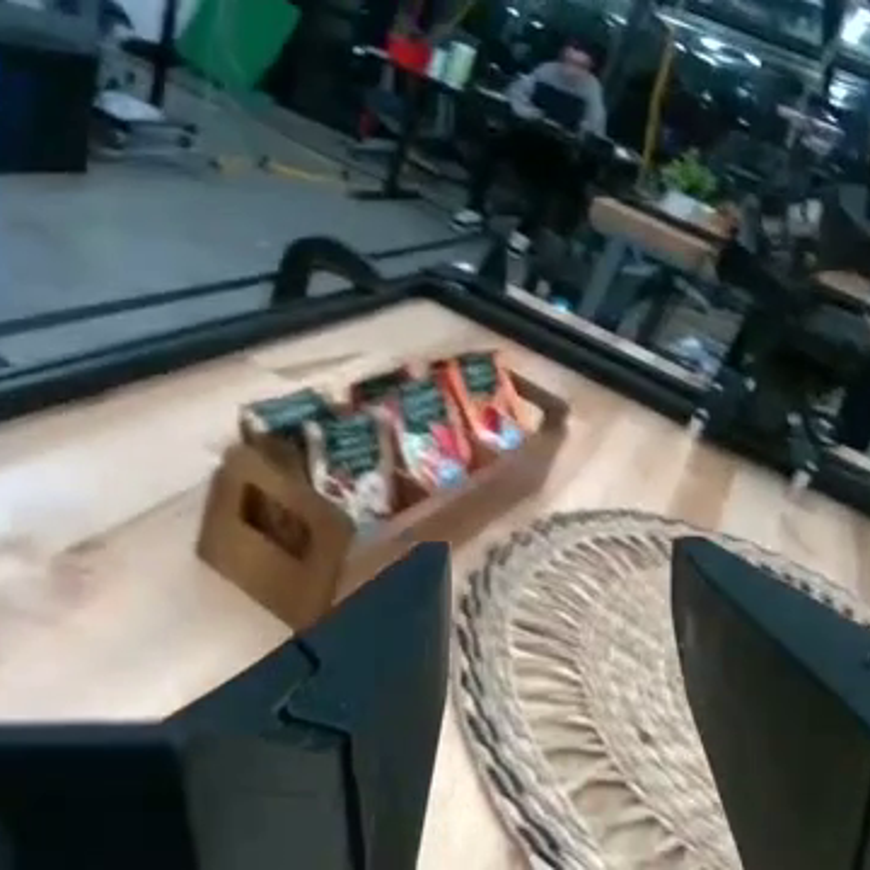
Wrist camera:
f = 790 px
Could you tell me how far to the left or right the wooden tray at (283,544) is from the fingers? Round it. 4 inches to the left.
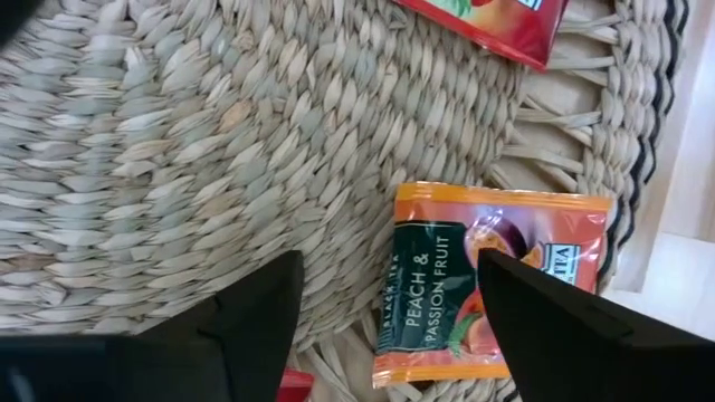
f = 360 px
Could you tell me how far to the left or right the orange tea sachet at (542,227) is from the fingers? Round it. 2 inches to the right.
